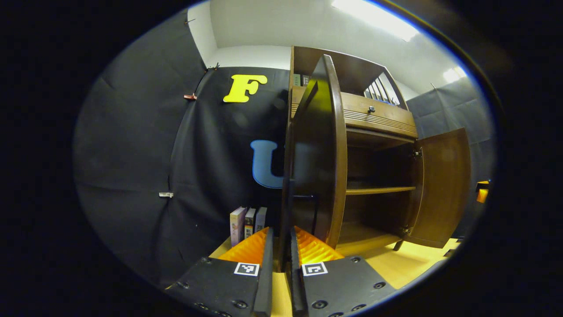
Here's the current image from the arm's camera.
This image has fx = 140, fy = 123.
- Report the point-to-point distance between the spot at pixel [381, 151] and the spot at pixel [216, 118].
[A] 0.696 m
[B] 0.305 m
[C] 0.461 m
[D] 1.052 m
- [D]
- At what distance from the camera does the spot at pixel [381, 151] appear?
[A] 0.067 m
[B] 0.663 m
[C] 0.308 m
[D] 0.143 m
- [B]
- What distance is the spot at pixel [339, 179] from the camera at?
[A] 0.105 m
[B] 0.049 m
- [A]
